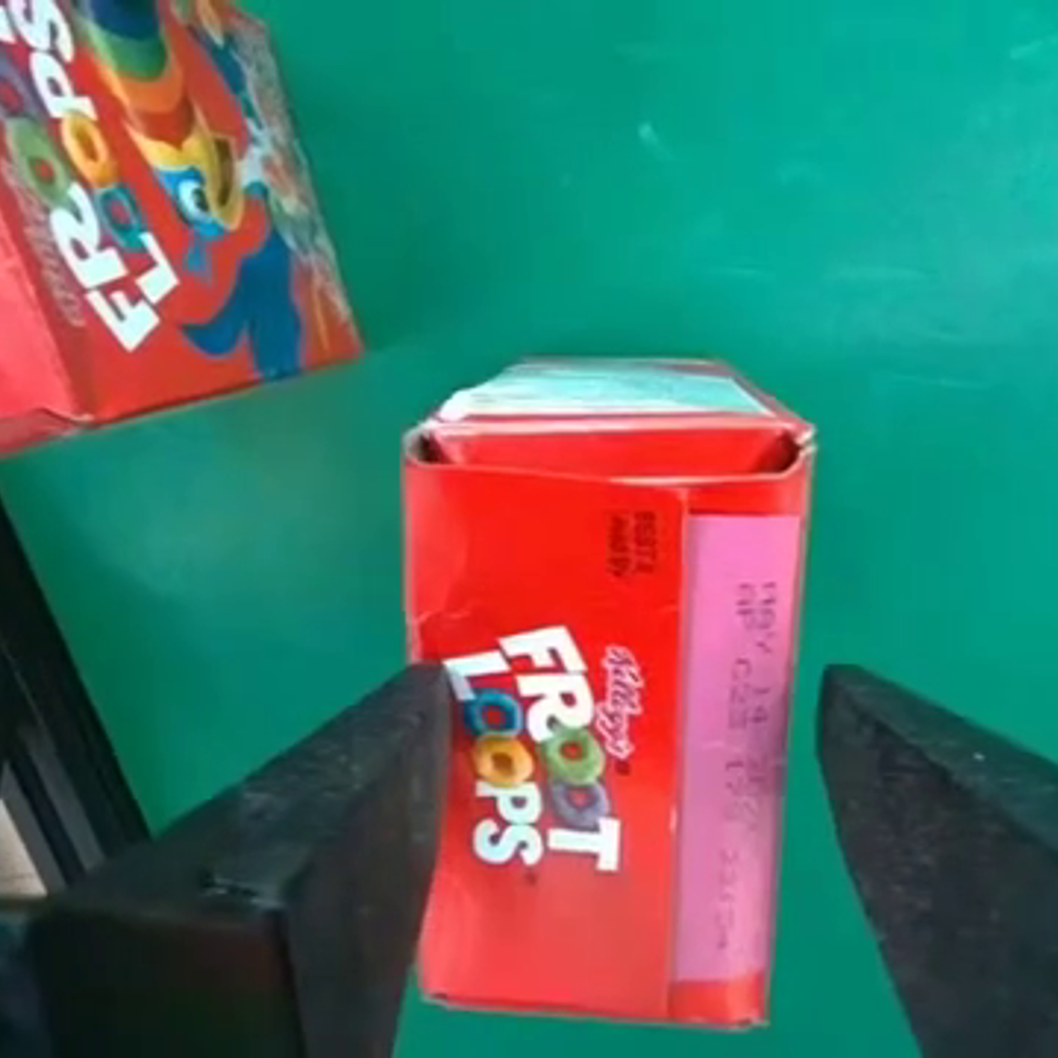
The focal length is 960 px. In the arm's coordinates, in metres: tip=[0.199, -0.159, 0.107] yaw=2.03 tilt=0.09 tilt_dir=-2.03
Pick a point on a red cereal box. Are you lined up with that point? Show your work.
Red cereal box: at (603, 471)
Where the gripper would land: (637, 704)
Error right in the image ≈ -0.004 m
Error up in the image ≈ 0.028 m
Image right, in the arm's axes = (cos(yaw), sin(yaw)) = (cos(2.03), sin(2.03)) = (-0.443, 0.896)
Image up, in the arm's axes = (-sin(yaw), cos(yaw)) = (-0.896, -0.443)
Move = error right · image right + error up · image up = -0.004 · (-0.443, 0.896) + 0.028 · (-0.896, -0.443) = (-0.023, -0.016) m
Goal = tip + move = (0.199, -0.159) + (-0.023, -0.016) = (0.176, -0.175) m
Distance to move = √((-0.023)² + (-0.016)²) = 0.028 m
Lined up (within 0.02 m)? 0.028 ≥ 0.02, so no
